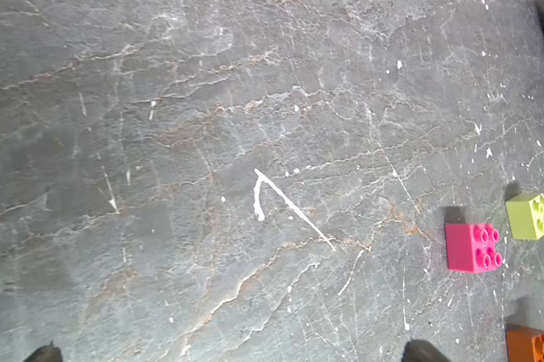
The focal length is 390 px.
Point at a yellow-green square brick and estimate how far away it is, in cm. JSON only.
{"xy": [527, 209], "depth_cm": 33.3}
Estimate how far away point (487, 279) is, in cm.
31.4
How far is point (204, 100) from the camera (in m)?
0.192
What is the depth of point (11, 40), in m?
0.149
